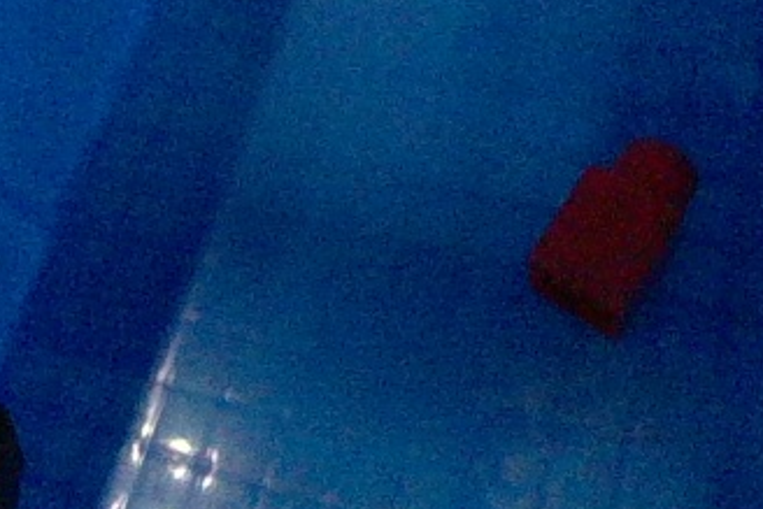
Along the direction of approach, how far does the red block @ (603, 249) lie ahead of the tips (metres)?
0.146

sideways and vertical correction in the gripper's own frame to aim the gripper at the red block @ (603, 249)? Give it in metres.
0.066 to the right, then 0.088 down

